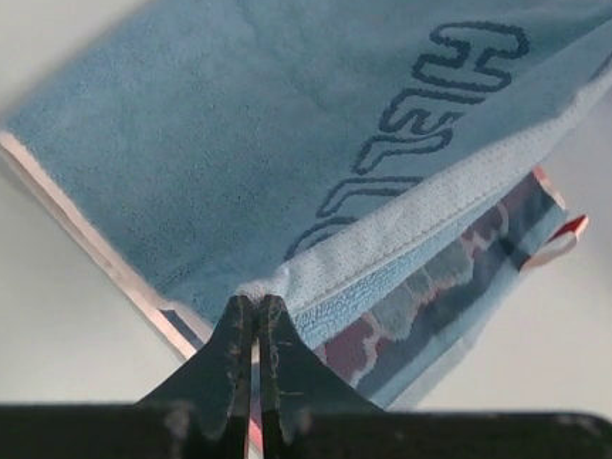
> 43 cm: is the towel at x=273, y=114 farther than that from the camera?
No
